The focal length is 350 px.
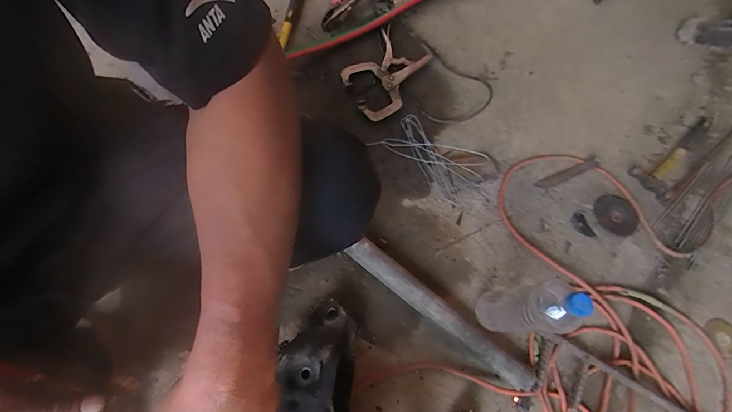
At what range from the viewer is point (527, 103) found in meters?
0.840

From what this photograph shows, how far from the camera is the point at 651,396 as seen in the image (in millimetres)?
633

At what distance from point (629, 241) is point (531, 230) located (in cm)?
21.5

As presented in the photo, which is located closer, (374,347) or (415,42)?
(374,347)

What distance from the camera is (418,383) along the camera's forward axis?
2.119 ft

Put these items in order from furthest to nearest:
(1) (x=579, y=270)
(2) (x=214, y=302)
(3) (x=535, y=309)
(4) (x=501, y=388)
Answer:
(1) (x=579, y=270) > (4) (x=501, y=388) > (3) (x=535, y=309) > (2) (x=214, y=302)

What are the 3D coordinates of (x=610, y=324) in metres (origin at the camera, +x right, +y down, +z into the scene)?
(0.490, 0.237, 0.703)

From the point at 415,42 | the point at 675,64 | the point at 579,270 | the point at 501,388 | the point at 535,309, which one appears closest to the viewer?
the point at 535,309

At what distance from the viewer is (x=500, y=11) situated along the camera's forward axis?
94.3cm

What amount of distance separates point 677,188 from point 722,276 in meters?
0.209

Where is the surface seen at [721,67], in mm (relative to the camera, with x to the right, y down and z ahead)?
(955, -374, 944)

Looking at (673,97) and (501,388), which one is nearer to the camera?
(501,388)

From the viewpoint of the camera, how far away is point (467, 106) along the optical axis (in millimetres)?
823

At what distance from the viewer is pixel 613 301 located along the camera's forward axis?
0.712 meters

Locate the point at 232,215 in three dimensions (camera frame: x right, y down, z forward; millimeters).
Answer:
(-93, 6, 243)

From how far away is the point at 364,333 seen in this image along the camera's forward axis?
2.197 feet

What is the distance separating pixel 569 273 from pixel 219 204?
73.8 cm

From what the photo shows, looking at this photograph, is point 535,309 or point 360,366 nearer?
point 535,309

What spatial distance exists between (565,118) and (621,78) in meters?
0.228

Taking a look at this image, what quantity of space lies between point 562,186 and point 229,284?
79.4 centimetres

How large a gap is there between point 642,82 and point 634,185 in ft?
1.041

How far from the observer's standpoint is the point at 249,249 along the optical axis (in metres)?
0.244

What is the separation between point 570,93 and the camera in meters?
0.878
